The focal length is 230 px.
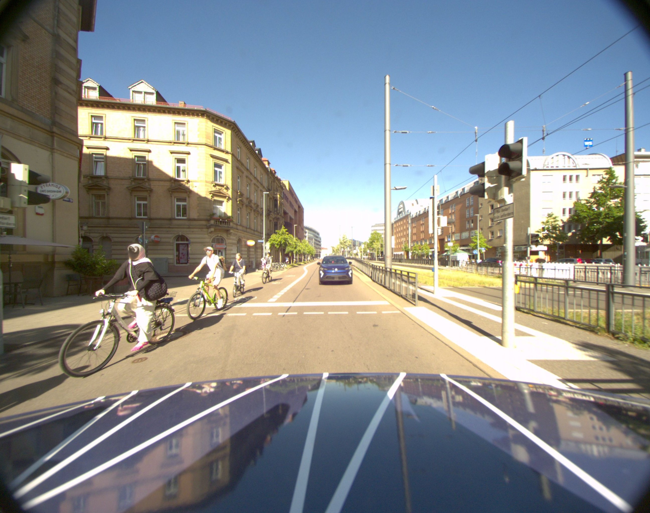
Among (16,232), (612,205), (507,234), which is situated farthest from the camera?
(507,234)

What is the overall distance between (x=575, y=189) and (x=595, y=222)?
8.16 meters

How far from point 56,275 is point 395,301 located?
12660mm

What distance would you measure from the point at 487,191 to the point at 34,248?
40.3 ft

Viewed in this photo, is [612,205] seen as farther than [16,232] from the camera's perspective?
Yes

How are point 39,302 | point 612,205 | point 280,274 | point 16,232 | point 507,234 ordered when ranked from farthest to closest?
point 507,234
point 612,205
point 280,274
point 16,232
point 39,302

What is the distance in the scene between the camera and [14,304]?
6.90 m

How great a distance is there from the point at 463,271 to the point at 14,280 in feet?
81.3

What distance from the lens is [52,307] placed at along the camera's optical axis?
24.5 ft

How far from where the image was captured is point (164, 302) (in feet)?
12.8

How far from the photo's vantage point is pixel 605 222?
31.8 meters

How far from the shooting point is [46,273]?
8.50 metres

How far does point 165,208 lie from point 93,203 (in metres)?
6.26

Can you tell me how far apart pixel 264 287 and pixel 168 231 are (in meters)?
15.6

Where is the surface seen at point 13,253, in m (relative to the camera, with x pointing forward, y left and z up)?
(7.69, 10.55, 0.18)

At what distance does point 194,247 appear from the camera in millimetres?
22410

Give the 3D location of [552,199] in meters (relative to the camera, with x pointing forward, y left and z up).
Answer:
(37.57, -37.20, 9.84)

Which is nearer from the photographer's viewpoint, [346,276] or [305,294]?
[305,294]

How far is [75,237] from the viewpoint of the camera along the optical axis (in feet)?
30.8

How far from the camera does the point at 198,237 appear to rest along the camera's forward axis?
22.4 m

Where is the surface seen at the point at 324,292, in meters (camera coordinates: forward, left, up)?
(10.30, 0.08, -1.53)

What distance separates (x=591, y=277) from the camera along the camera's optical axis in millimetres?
13758
